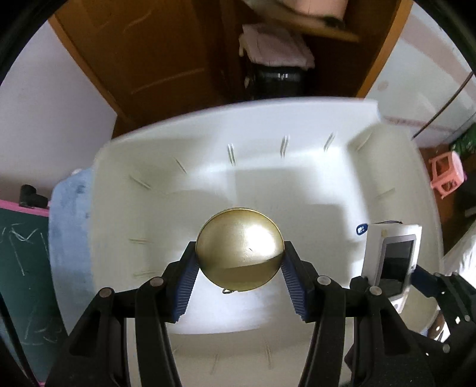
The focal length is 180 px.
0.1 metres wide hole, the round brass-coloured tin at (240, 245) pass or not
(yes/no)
Yes
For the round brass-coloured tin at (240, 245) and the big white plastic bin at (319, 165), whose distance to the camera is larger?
Between the round brass-coloured tin at (240, 245) and the big white plastic bin at (319, 165), the more distant from the lens is the big white plastic bin.
